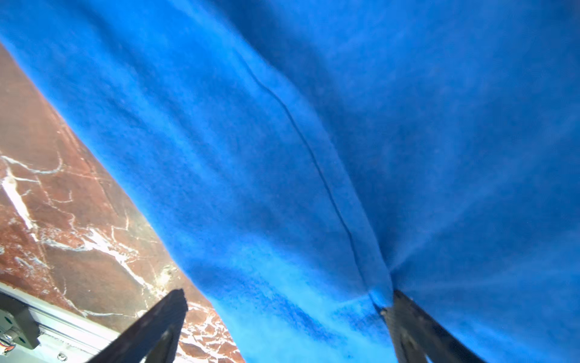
> Is the gripper going to be short of the marble even after moving 2.6 centimetres in the direction it points? True or false?
true
> Left or right of the claw is the blue cloth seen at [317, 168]? Tell me briefly.
Right, judging by the image.
> Give the along-axis distance from the fingertip plane to the blue cloth. Tell me briefly.
Something like 1.0 centimetres.
> on the wrist cam picture how far up or down is the blue cloth from where the fingers aim
Tell me briefly.
Moving 5.7 centimetres up aligns it.
> sideways offset the marble vs gripper
Tell me briefly.
13.2 centimetres left, roughly.
